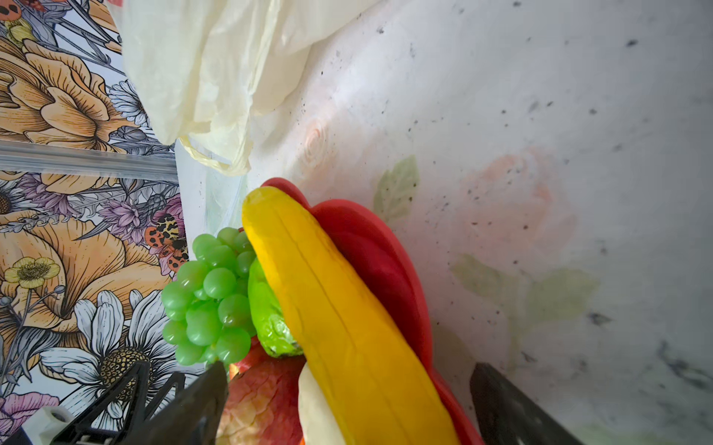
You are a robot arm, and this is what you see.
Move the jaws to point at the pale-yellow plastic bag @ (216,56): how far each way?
Left 6.1 centimetres, then up 10.6 centimetres.
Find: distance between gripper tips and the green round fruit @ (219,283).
About 10.6 centimetres.
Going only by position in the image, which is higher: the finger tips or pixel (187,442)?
The finger tips.
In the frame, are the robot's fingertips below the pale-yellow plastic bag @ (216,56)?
Yes.
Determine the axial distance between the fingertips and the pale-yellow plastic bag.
About 8.1 centimetres.
